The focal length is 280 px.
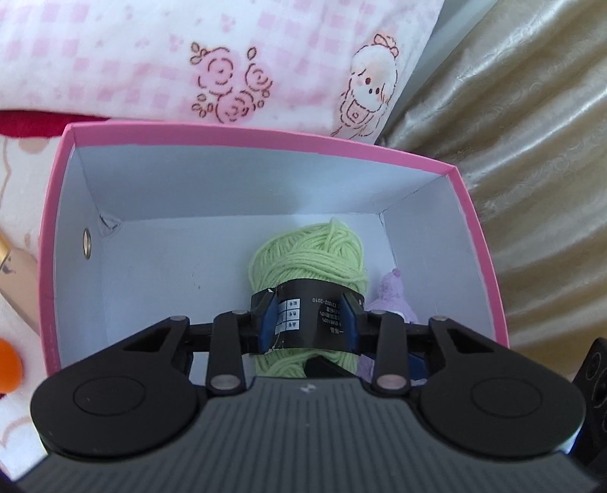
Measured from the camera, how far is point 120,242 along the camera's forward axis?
177 millimetres

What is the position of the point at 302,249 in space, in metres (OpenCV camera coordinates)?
(-0.002, 0.010, 0.174)

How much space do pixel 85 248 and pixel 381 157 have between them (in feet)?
0.659

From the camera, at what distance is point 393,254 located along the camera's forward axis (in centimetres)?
30.1

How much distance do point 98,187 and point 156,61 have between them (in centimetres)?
11.8

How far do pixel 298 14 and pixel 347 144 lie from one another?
15.0cm

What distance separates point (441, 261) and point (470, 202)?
6.4cm

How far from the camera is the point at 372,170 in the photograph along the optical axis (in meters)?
0.205

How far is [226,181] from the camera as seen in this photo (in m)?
0.171

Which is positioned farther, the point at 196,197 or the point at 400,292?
the point at 400,292

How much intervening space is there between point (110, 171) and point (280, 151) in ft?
0.318

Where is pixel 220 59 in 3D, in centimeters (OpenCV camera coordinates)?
(-7.2, -14.5, 19.7)

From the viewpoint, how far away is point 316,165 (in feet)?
0.587

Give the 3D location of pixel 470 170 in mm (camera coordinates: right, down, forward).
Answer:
(289, -111, 430)

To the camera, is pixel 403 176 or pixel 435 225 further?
pixel 435 225

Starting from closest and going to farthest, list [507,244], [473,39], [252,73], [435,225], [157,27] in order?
[157,27]
[252,73]
[435,225]
[473,39]
[507,244]

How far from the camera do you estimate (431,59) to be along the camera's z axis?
0.399 meters

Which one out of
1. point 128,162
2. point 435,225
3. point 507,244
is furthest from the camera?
point 507,244

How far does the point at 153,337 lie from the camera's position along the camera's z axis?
7.9 centimetres

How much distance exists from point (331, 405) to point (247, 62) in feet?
0.808

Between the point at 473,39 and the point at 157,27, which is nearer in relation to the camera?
the point at 157,27

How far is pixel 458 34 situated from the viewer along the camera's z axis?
353 millimetres

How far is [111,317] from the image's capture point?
6.18 inches
